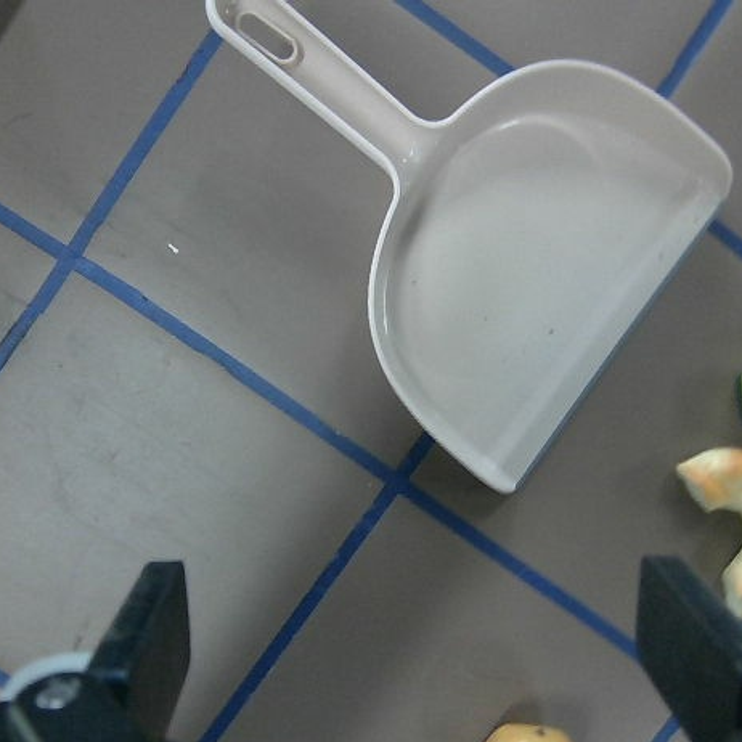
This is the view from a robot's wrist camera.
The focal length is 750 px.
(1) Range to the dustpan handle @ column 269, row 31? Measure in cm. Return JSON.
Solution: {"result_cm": 38.0}
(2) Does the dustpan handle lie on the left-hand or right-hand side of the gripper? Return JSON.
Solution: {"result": "left"}
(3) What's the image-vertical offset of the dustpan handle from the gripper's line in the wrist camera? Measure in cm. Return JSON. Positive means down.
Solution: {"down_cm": -16.7}
